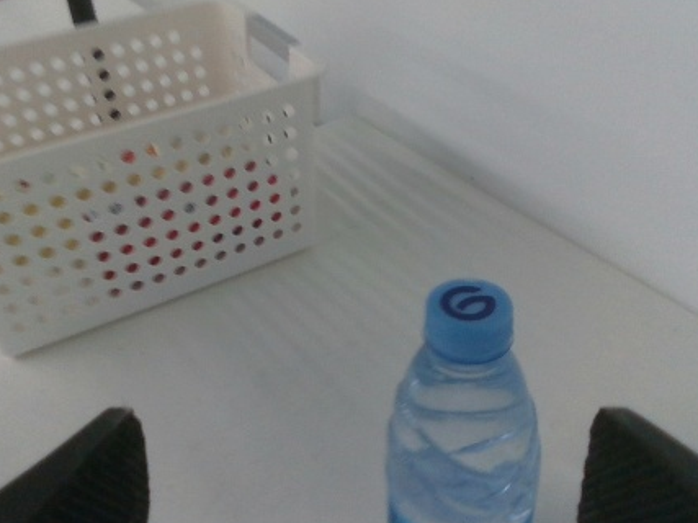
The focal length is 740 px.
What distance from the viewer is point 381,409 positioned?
17.08 inches

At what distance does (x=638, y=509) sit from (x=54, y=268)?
1.359 ft

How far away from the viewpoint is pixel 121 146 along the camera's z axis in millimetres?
421

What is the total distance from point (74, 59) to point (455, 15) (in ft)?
1.00

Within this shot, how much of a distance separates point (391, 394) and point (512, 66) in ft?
0.94

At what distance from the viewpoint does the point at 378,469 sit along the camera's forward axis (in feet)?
1.32

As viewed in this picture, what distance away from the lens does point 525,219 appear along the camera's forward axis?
1.894 feet

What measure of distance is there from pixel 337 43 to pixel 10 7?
484 mm

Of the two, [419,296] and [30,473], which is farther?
[419,296]

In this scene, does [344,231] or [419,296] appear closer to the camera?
[419,296]

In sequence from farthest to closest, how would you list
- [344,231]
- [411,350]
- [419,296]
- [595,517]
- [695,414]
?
[344,231], [419,296], [411,350], [695,414], [595,517]

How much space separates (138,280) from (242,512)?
178mm

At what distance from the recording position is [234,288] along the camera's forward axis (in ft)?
1.74

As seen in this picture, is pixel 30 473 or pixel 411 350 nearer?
pixel 30 473

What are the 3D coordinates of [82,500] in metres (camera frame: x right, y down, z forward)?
(-0.033, 0.029, 0.090)

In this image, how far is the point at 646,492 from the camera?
0.10 meters

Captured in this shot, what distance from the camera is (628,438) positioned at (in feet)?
0.34

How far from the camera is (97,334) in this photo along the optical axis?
0.50m

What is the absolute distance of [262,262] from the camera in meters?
0.54

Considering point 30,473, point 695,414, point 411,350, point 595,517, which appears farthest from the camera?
point 411,350

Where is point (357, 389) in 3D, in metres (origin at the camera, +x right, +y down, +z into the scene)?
(0.005, 0.078, 0.448)

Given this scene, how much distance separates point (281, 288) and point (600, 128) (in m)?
0.25

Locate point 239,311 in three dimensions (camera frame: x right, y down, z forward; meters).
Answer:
(-0.076, 0.035, 0.510)
